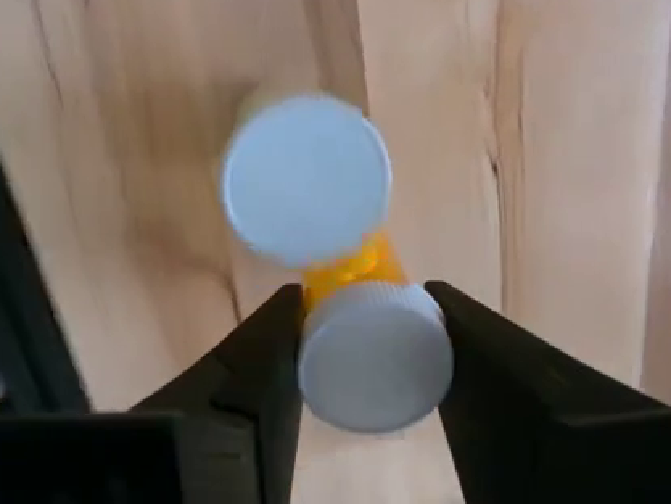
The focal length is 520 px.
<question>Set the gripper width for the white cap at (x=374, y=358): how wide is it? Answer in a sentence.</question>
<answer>The white cap at (x=374, y=358) is approximately 24 millimeters in width.</answer>
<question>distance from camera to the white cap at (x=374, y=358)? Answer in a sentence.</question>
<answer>The white cap at (x=374, y=358) is at a depth of 81 millimeters.</answer>
